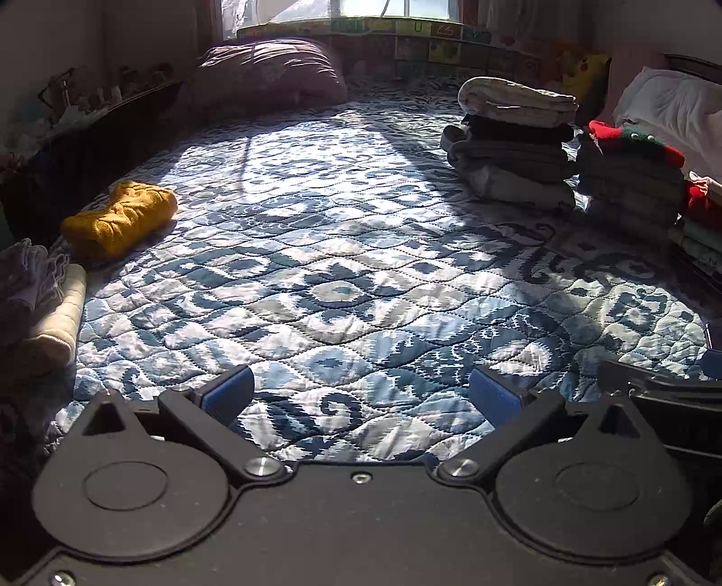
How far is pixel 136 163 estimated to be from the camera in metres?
0.875

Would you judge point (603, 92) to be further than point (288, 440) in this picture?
Yes

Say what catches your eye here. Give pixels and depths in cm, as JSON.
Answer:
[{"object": "blue patterned quilt", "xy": [342, 270], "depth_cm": 40.8}, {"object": "bunched yellow garment", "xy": [120, 216], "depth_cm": 44.2}]

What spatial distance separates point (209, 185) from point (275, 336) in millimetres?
472

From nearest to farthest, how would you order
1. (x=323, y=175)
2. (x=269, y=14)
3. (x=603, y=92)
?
(x=323, y=175) → (x=603, y=92) → (x=269, y=14)

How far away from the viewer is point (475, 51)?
1331 millimetres

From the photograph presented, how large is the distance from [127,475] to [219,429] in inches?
1.11

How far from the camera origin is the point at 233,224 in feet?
1.636

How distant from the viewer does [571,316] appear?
1.139 feet

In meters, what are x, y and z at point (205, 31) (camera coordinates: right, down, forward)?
(-0.848, -1.393, 1.236)

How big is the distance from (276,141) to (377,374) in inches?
30.17

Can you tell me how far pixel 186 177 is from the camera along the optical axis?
2.234ft

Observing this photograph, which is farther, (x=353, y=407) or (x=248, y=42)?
(x=248, y=42)

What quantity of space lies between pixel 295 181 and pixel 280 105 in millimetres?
733

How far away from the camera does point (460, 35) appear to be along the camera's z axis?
127.4 cm

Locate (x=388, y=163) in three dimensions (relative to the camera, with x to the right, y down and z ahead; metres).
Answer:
(0.050, -0.266, 0.660)

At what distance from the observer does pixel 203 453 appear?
6.1 centimetres

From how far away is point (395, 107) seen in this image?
1132 millimetres
